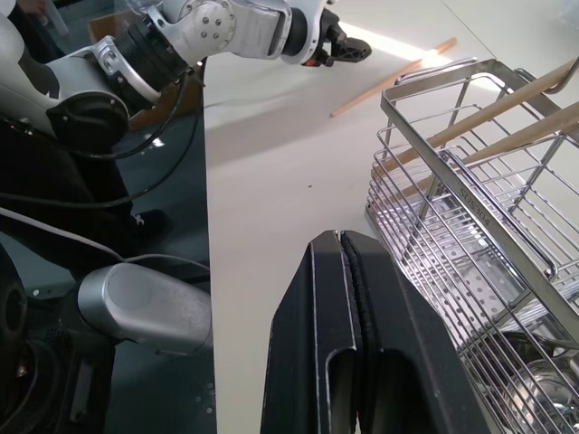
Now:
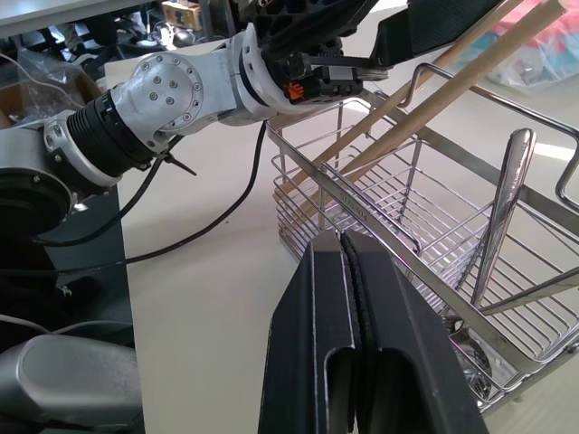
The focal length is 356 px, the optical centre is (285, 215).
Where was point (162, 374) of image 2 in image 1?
[234, 326]
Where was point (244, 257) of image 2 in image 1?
[324, 225]
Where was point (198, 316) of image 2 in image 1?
[273, 277]
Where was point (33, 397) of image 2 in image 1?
[114, 316]
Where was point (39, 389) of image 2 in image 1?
[119, 310]
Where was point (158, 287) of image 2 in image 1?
[237, 240]
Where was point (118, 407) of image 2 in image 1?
[182, 339]
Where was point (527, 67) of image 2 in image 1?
out of view
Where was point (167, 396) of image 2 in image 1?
[237, 347]
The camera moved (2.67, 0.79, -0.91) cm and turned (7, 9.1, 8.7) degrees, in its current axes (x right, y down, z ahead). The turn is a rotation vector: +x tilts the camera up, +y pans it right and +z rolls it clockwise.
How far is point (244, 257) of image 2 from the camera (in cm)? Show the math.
Match in image 1: (324, 225)
Lens distortion: small
Without the rotation = (324, 225) rotated by (-7, -9.1, -8.7) degrees = (272, 267)
Parallax in x = 272 - 244 = 28 px
Pixels from centre = 272 - 285 = -13 px
Depth = (focal length * move right - pixels from centre * move ahead) / parallax = (356 * 2.67 - (-13) * (-0.91)) / 28 = (950.52 - 11.83) / 28 = 938.69 / 28 = 33.5 cm
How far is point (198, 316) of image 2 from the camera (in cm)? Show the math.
Match in image 1: (273, 277)
Lens distortion: small
Without the rotation = (273, 277) rotated by (-7, -9.1, -8.7) degrees = (228, 330)
Parallax in x = 228 - 198 = 30 px
Pixels from centre = 228 - 285 = -57 px
Depth = (focal length * move right - pixels from centre * move ahead) / parallax = (356 * 2.67 - (-57) * (-0.91)) / 30 = (950.52 - 51.87) / 30 = 898.65 / 30 = 30.0 cm
